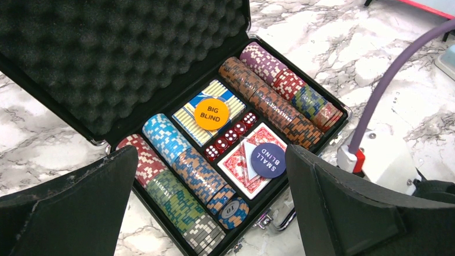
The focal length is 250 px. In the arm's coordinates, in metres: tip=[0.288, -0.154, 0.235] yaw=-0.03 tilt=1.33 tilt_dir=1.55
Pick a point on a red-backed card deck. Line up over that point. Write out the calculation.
Red-backed card deck: at (232, 163)
Going straight down, the gripper lands at: (218, 197)
Offset right in the picture ≈ 0.018 m
Offset up in the picture ≈ 0.047 m
Picture right, in the arm's axes = (cos(yaw), sin(yaw)) = (cos(-0.03), sin(-0.03)) = (1.000, -0.030)
Picture up, in the arm's axes = (-sin(yaw), cos(yaw)) = (0.030, 1.000)
Move = offset right × picture right + offset up × picture up = 0.018 × (1.000, -0.030) + 0.047 × (0.030, 1.000) = (0.019, 0.046) m
New position = tip + move = (0.288, -0.154) + (0.019, 0.046) = (0.307, -0.108) m
Length of the move = √(0.019² + 0.046²) = 0.050 m
Lined up to begin with (within 0.02 m)? 0.050 ≥ 0.02, so no
